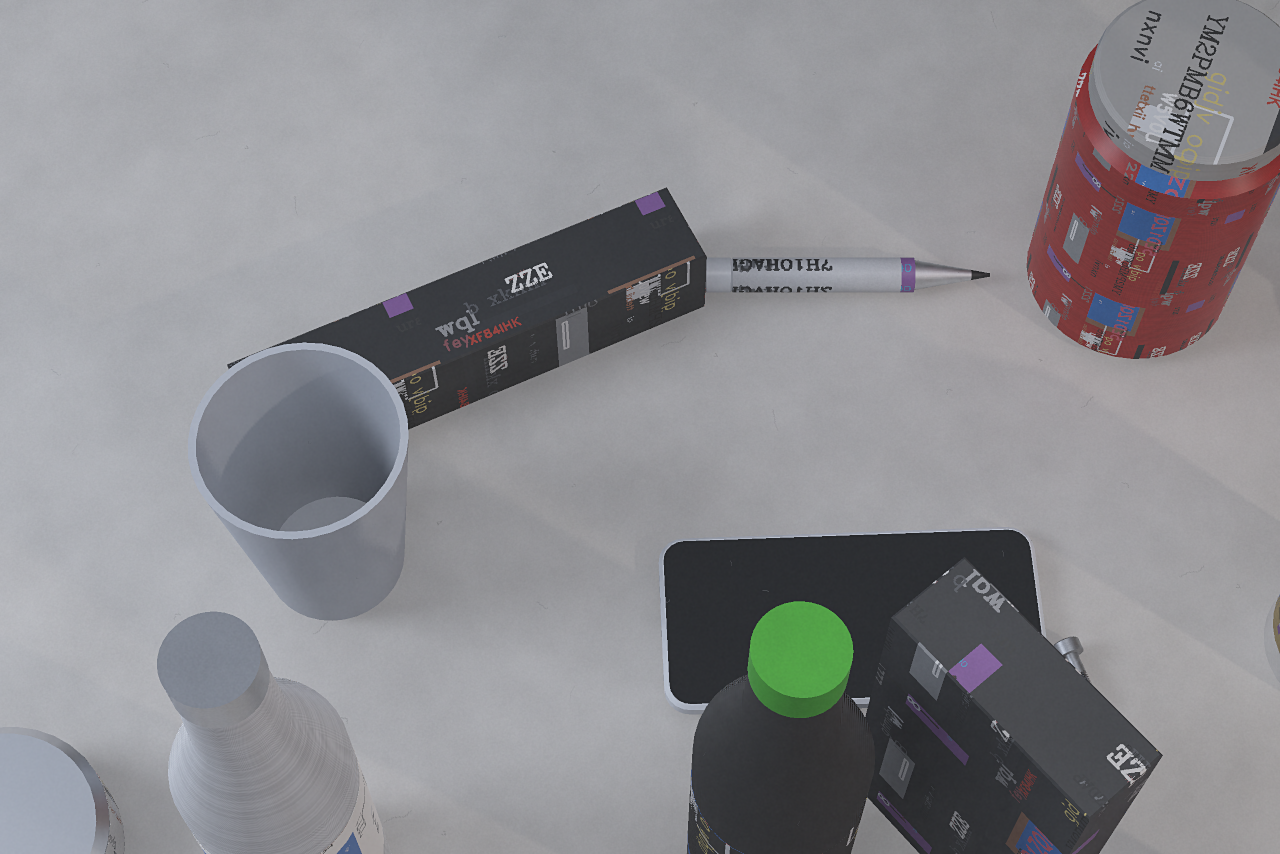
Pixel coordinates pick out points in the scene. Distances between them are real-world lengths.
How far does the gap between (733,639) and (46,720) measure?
0.904 ft

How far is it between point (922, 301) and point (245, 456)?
0.997 feet

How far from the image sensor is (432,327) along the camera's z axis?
2.941ft

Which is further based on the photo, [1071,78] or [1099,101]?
[1071,78]

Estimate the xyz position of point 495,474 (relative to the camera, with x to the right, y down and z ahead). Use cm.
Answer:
(-6.1, 2.0, 91.3)

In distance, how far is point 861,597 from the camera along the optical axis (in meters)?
0.878

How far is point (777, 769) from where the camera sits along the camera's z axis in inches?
26.51

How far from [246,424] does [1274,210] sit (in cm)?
46.6

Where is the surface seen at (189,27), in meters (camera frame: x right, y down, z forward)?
(-0.212, -0.188, 1.021)

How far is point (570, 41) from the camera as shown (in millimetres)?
1016

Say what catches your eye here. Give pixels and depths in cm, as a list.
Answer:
- jar (1160,176): 82.0 cm
- cup (308,473): 88.6 cm

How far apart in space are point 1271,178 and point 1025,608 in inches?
7.66

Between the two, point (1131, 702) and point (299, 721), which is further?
point (1131, 702)

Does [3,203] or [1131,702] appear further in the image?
[3,203]

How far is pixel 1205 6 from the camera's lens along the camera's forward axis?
32.96 inches

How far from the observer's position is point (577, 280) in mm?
907

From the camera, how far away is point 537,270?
2.982 feet

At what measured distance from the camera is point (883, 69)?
100.8 centimetres
